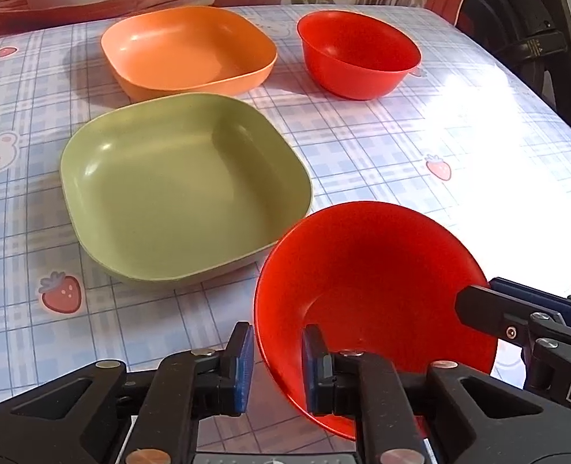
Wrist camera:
Looking through the camera, the exercise bike at (541, 12) is about 67.7 centimeters away.
The camera sees pixel (18, 169) at a depth of 27.6 centimeters.
Pixel (243, 266) sits deeper in the scene than pixel (400, 435), by 19.6 centimeters.
The distance from the camera to pixel (174, 295) is 24.3 centimeters.
The photo places pixel (417, 332) at a depth of 20.9 centimeters.
